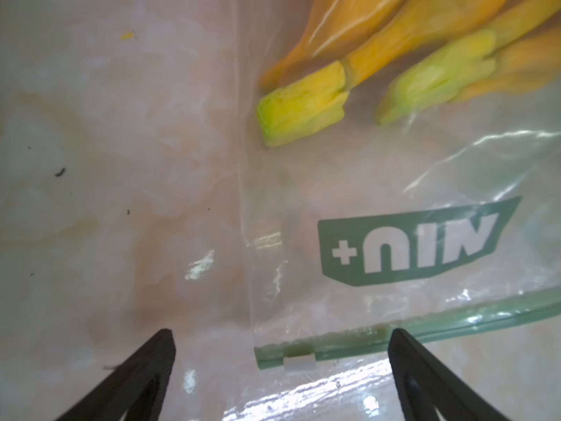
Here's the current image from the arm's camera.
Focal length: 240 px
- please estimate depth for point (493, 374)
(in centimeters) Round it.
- Approx. 15 cm
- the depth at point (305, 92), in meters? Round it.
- Approx. 0.09 m
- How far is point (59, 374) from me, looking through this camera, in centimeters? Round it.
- Approx. 11 cm
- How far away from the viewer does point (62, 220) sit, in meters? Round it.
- Approx. 0.11 m
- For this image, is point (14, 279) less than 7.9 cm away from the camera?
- No
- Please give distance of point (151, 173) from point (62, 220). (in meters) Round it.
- Approx. 0.04 m
